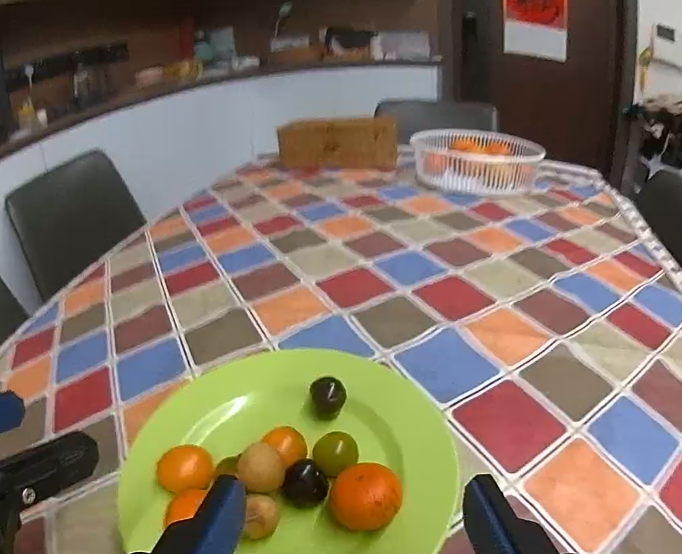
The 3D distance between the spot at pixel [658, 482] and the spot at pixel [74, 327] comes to 61 cm.
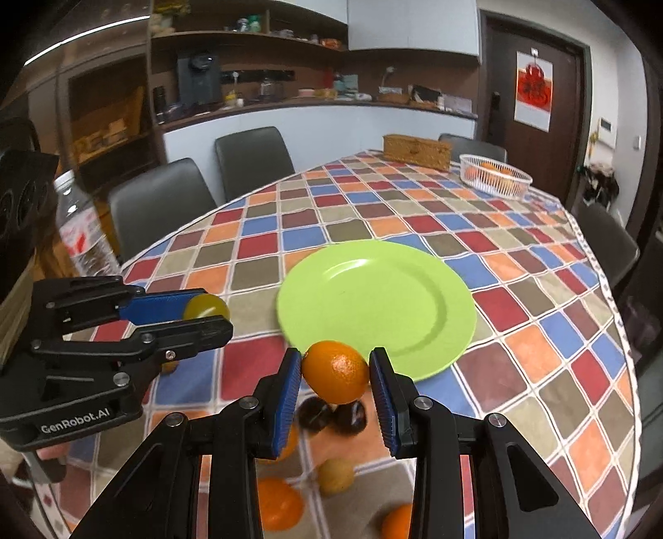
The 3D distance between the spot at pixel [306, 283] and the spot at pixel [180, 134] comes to 94 cm.
